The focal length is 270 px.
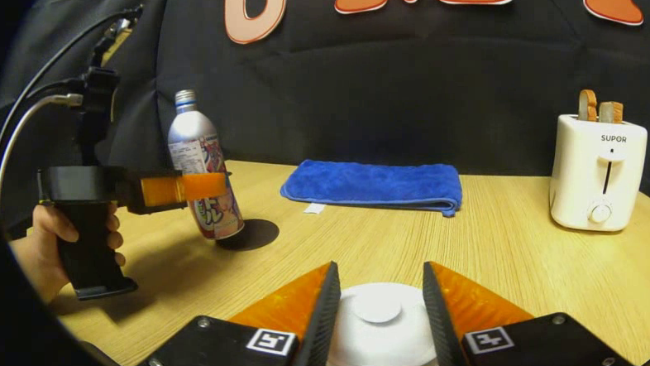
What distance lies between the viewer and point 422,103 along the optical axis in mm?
466

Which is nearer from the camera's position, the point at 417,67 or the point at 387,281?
the point at 387,281

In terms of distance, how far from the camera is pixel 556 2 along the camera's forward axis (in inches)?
8.31

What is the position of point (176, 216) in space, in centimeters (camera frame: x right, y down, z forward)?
(-30.1, 8.3, 46.4)

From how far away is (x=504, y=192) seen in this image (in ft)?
1.28

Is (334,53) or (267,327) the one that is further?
(334,53)

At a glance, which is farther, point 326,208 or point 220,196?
point 326,208

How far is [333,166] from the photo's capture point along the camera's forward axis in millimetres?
562

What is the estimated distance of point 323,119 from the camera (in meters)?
0.60

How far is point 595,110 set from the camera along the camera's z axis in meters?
0.20

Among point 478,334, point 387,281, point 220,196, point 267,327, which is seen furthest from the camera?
point 220,196

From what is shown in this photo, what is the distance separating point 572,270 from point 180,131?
0.47 meters

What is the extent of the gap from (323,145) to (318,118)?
0.247 feet

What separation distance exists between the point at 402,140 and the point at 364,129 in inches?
3.53

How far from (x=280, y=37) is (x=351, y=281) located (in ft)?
2.01

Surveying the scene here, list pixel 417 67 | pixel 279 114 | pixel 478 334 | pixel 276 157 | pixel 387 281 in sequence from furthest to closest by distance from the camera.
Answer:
pixel 276 157
pixel 279 114
pixel 417 67
pixel 387 281
pixel 478 334

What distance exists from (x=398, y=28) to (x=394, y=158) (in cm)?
31.6

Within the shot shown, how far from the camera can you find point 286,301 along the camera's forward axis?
0.11 meters

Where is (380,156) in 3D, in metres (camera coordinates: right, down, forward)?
(0.124, -0.067, 0.574)

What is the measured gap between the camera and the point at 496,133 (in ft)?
1.37

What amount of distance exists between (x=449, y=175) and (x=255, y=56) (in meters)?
0.59

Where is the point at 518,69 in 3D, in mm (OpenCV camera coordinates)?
(340, -227, 332)

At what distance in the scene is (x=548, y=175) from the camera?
399mm
